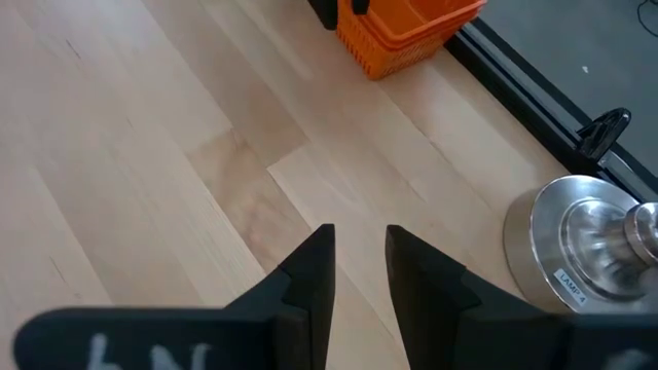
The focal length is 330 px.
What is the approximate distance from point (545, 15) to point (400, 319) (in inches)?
86.85

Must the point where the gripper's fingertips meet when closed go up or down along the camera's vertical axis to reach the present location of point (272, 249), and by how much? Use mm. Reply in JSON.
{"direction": "down", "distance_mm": 31}

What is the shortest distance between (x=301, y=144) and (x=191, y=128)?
0.312ft

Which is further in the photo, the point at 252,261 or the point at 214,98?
the point at 214,98

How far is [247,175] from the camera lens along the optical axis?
27.5 centimetres

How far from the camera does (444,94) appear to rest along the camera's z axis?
345 millimetres

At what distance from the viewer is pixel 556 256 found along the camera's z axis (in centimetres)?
25.4

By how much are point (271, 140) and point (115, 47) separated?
172mm

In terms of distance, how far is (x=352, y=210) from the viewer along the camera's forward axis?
278 mm

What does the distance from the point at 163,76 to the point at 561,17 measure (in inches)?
85.28

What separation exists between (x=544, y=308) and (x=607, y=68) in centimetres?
198.2

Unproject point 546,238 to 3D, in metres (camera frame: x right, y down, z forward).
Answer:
(0.172, 0.043, 0.260)

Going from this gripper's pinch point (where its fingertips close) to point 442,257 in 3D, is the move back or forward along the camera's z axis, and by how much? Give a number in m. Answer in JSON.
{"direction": "back", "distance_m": 0.030}

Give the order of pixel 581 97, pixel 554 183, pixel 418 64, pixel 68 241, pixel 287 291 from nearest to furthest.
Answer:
pixel 287 291
pixel 68 241
pixel 554 183
pixel 418 64
pixel 581 97

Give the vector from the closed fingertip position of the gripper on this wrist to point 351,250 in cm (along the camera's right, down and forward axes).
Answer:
(0.8, 3.3, 15.5)

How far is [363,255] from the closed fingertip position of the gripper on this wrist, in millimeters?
160

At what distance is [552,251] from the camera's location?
256 mm

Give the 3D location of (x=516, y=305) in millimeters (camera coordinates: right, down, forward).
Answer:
(33, 21, 58)

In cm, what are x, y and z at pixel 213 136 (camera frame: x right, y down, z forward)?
(-9.9, -4.2, 28.5)

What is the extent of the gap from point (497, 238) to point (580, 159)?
0.12m

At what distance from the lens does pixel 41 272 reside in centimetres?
22.4

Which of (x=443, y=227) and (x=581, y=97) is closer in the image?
(x=443, y=227)

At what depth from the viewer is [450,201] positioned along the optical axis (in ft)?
0.97

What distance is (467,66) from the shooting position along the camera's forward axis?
363 millimetres

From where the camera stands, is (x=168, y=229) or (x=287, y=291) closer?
(x=287, y=291)

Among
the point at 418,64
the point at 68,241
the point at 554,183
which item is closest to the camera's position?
the point at 68,241

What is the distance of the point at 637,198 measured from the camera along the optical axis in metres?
0.30
